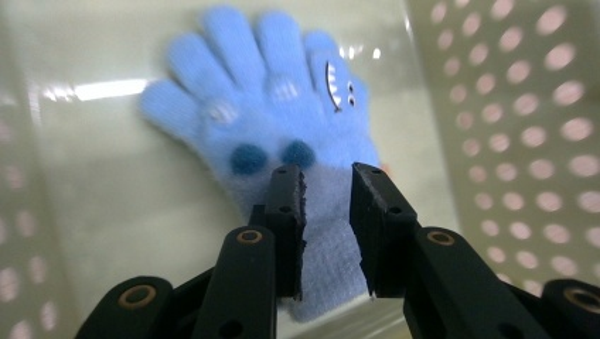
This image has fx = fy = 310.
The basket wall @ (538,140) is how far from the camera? It's roughly 0.135 m from the lens.
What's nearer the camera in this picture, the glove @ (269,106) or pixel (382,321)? The glove @ (269,106) is nearer.
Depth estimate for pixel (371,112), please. I'd say 0.171 m.
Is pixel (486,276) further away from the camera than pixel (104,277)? nope
